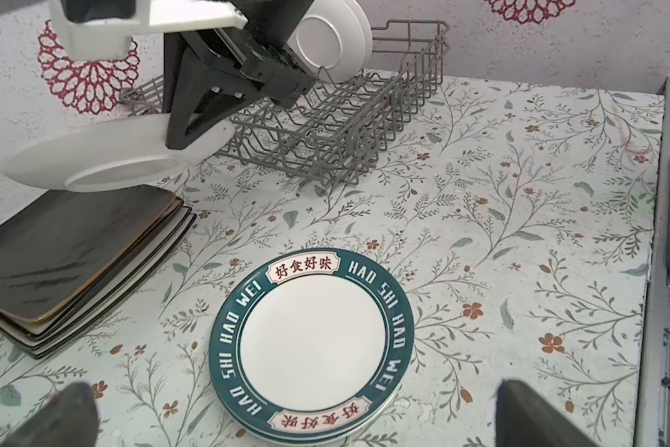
Relative to the photo, should the printed round plate at (309, 354) be pushed down or up so it arrives at the dish rack at (322, 141)?

Up.

Would you say the printed round plate at (309, 354) is wider than 38 cm? (Y/N)

N.

